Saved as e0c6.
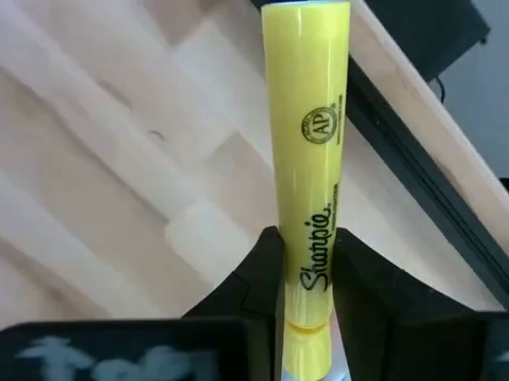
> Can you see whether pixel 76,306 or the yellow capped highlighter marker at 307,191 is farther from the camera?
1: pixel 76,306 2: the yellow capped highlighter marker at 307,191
1
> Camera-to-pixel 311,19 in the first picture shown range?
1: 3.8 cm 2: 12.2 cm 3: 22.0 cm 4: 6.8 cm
4
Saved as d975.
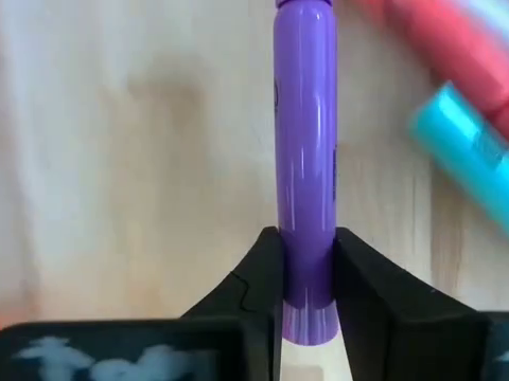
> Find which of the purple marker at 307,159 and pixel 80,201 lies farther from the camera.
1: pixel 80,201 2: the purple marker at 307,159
1
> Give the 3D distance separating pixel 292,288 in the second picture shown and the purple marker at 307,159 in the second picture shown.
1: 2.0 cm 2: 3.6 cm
2
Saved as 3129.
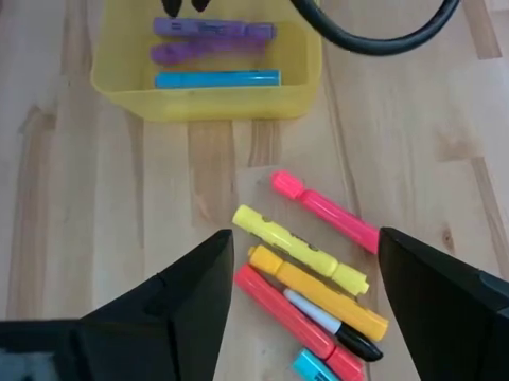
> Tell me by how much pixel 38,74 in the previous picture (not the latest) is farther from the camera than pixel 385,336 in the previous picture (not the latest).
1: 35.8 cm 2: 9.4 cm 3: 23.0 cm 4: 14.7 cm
2
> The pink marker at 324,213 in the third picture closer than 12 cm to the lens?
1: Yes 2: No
2
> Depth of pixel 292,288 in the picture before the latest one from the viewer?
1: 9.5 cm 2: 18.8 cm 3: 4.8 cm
1
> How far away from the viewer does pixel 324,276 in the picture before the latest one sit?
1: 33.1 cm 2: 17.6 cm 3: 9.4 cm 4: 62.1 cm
3
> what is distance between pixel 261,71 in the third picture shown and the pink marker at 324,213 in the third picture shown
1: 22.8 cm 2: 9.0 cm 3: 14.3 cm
3
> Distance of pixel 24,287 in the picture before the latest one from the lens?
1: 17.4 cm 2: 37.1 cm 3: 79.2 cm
1
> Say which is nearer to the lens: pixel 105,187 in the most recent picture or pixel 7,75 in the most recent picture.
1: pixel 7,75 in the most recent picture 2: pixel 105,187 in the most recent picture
2
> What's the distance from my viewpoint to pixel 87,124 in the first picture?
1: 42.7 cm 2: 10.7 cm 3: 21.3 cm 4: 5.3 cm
3
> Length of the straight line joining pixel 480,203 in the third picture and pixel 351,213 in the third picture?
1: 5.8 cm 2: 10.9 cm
2
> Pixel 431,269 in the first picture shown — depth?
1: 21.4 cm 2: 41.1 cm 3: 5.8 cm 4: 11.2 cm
1
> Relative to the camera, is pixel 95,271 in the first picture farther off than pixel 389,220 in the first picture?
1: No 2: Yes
2
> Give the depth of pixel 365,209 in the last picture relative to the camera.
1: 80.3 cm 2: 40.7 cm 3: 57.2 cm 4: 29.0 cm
4
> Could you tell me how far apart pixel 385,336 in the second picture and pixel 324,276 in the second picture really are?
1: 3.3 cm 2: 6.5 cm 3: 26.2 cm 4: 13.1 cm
1
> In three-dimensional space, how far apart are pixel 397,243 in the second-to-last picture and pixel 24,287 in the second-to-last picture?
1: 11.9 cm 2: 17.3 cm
2
